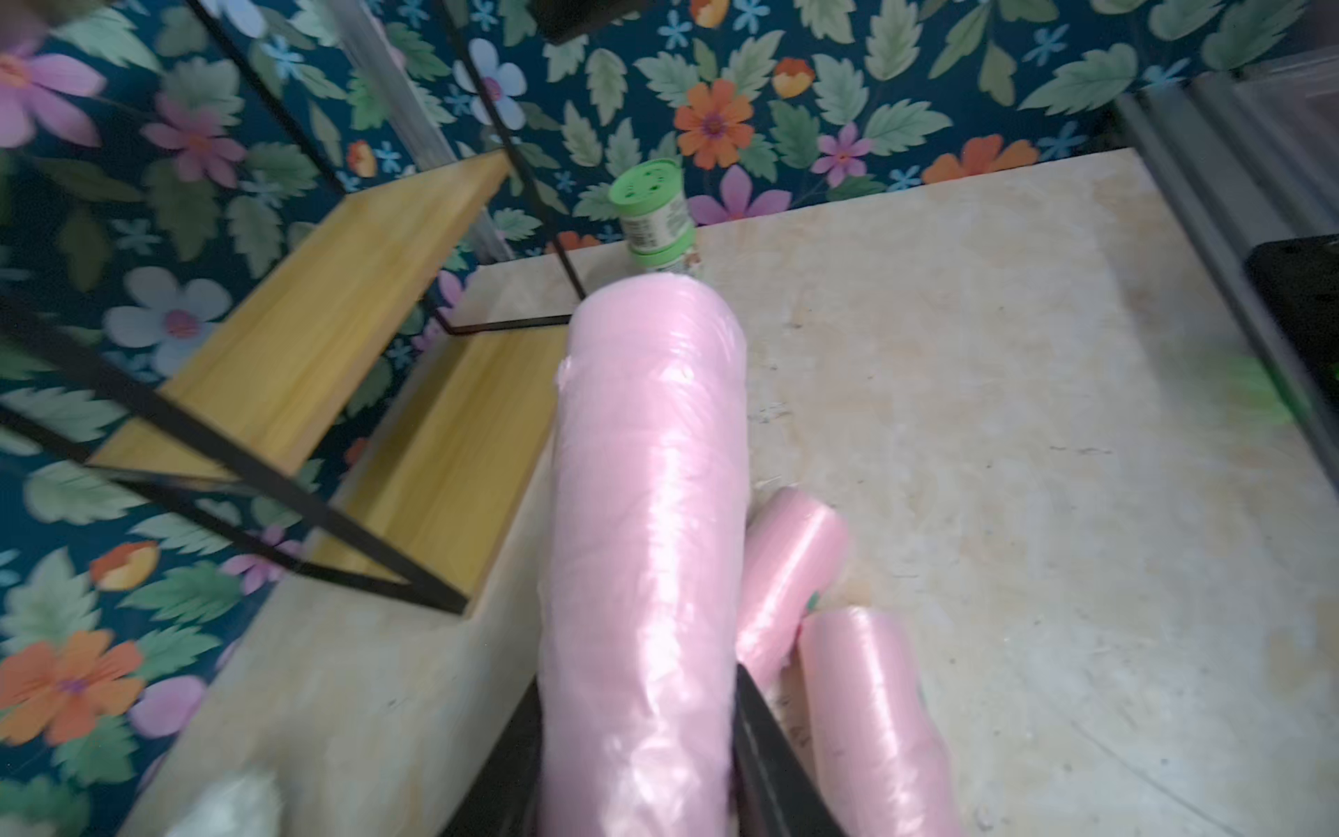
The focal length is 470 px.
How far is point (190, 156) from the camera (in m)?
0.423
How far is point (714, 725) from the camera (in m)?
0.076
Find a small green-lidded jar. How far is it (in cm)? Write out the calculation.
Pixel: (656, 217)
Edge pixels: (619, 220), (683, 195)
Size in the image = √((683 − 619)² + (220 − 195)²) = 69 px
Real size ≈ 6.1 cm
Distance from the camera = focal length × real size / size in the image = 470 × 6.1 / 69 = 41.6 cm
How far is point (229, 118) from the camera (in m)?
0.449
